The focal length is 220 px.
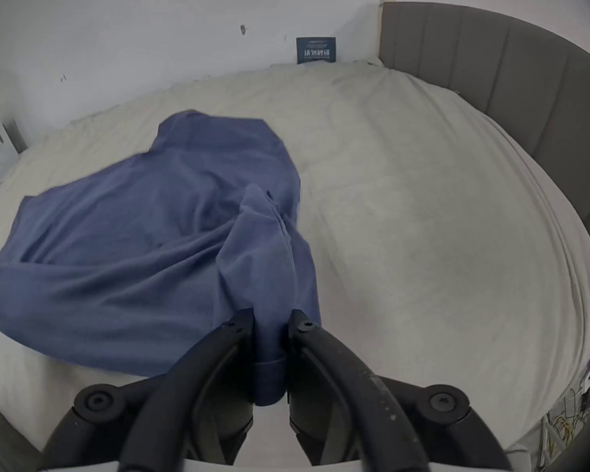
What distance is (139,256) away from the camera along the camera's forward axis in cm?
19.3

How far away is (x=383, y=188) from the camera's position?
0.844 feet

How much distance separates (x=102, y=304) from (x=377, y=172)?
353 millimetres

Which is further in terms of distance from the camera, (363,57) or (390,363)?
(363,57)

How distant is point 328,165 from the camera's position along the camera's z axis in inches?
11.15

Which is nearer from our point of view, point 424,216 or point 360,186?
point 424,216

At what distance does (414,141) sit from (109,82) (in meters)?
1.238

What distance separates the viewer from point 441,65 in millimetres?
407

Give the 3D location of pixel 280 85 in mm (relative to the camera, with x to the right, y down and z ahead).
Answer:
(-31, -400, 505)

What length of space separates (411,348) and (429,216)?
148 millimetres

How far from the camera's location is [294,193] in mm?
246

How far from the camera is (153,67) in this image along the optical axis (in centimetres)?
65.2

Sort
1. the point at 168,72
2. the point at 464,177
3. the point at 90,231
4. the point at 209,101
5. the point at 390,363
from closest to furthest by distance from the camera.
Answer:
the point at 390,363
the point at 90,231
the point at 464,177
the point at 209,101
the point at 168,72

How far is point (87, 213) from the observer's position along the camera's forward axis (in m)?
0.231

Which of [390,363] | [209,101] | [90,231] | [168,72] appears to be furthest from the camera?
[168,72]

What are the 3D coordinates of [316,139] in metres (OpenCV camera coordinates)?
(0.034, -0.147, 0.321)

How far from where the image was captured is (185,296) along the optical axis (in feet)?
0.587

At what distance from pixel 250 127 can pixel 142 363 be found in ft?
1.105

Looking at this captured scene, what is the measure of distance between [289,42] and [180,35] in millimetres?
470

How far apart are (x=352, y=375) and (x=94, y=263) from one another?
0.281 meters

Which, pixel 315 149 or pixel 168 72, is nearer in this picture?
pixel 315 149

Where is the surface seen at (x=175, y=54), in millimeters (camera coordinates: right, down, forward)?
(-497, -764, 638)

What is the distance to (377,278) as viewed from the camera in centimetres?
19.6
